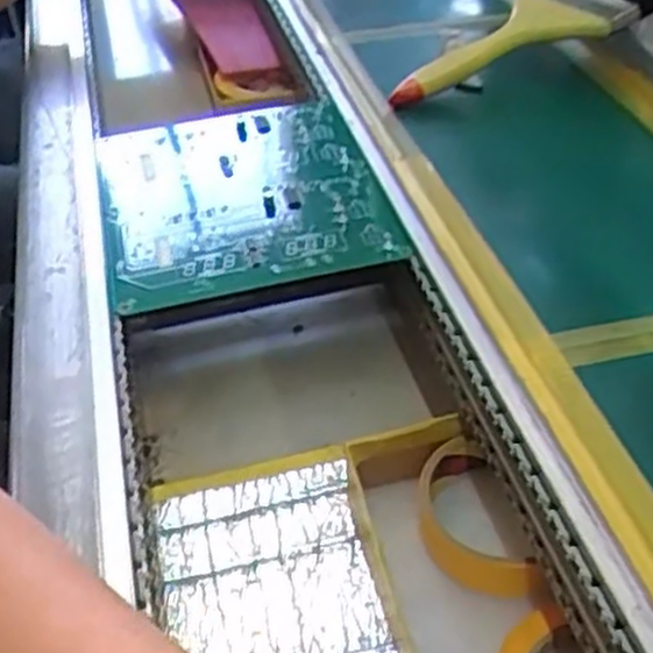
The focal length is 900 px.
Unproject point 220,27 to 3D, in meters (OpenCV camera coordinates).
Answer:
(-0.111, -0.315, 0.945)

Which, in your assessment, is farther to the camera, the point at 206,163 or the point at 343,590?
the point at 206,163

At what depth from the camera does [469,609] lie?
429 mm

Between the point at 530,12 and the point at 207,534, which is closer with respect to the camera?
the point at 207,534

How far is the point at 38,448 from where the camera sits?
0.395 meters

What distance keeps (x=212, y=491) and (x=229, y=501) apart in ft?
0.037

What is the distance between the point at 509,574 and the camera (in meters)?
0.429

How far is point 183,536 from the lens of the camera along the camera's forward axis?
1.606 ft

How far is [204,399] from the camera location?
588 millimetres

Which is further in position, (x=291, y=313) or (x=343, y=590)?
(x=291, y=313)

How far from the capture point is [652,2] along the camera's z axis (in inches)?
23.81

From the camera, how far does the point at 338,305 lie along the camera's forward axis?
2.105ft

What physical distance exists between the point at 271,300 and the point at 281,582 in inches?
8.11

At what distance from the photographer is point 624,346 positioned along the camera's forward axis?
417mm

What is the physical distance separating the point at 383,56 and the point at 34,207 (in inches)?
11.94

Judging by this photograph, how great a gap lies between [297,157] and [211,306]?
114mm

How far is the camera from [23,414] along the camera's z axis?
0.411 meters

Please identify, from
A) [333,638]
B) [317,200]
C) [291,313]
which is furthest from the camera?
[291,313]

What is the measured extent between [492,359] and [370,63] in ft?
1.216

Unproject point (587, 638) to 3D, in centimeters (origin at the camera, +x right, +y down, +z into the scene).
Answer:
(10.3, 12.4, 35.3)

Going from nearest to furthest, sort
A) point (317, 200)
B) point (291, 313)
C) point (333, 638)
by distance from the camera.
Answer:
point (333, 638)
point (317, 200)
point (291, 313)

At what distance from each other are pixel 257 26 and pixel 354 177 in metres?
0.403

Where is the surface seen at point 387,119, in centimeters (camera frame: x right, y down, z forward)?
(4.1, -14.2, 61.1)
